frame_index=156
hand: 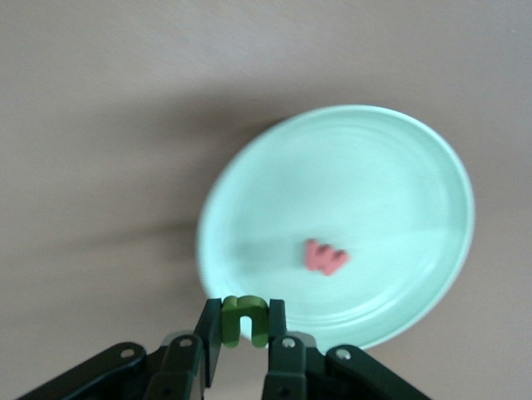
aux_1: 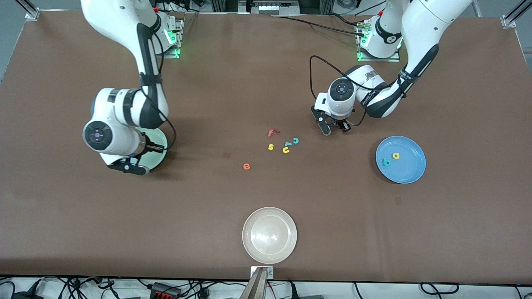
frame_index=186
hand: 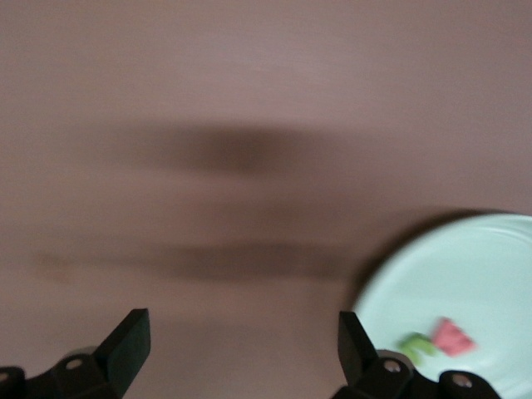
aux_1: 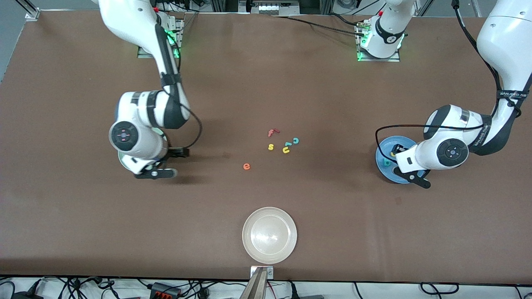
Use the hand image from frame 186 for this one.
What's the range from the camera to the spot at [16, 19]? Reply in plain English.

Approximately 20.2 cm.

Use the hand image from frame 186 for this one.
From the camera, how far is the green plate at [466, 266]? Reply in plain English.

The depth is 24.8 cm.

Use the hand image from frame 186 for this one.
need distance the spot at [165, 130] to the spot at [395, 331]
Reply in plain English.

Around 23.7 cm, point to point.

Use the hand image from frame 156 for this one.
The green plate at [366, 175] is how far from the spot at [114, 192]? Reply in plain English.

Estimated: 18.0 cm.

